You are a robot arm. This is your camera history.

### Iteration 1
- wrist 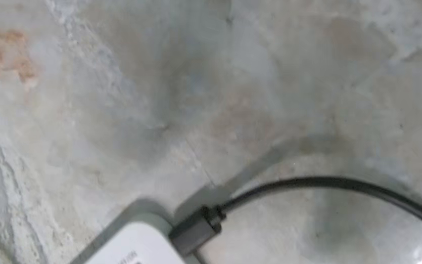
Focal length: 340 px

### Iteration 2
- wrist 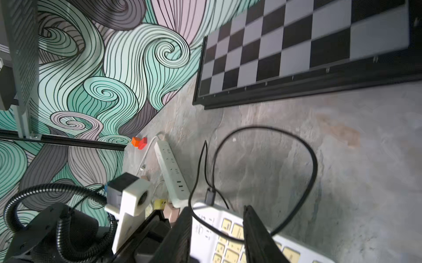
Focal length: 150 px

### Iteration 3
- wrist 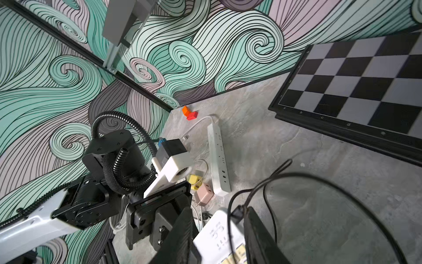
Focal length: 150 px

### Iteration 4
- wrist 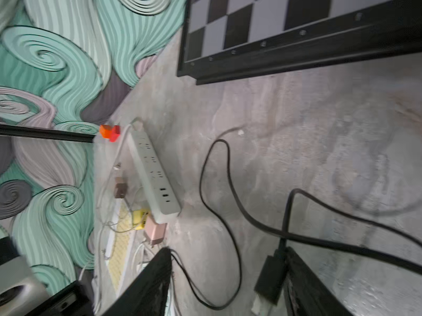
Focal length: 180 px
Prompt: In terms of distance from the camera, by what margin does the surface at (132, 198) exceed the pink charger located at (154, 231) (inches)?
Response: 5.7 inches

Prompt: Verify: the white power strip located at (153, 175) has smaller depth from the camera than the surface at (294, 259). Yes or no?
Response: No

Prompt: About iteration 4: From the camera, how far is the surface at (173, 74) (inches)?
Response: 14.9 inches

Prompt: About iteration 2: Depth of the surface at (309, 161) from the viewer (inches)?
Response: 8.5 inches

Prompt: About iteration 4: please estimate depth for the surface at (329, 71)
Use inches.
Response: 6.8 inches

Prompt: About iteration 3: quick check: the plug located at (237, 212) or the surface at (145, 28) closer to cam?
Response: The plug located at (237, 212)

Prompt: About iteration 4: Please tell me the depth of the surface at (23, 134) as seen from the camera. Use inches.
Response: 28.8 inches

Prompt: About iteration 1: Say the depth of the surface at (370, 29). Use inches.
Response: 4.1 inches

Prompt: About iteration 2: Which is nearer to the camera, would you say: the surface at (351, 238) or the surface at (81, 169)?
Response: The surface at (351, 238)

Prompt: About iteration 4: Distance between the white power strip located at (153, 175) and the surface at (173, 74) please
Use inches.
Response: 7.9 inches

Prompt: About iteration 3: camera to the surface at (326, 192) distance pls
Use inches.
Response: 10.0 inches

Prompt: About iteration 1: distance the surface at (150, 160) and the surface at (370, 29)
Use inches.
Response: 3.4 inches

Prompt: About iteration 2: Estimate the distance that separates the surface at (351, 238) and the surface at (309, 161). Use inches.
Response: 3.5 inches

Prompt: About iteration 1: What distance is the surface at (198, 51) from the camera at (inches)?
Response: 4.7 inches

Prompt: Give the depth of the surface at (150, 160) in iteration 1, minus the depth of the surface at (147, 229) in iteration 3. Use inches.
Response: -3.3 inches

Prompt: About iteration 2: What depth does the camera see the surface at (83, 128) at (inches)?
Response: 28.0 inches

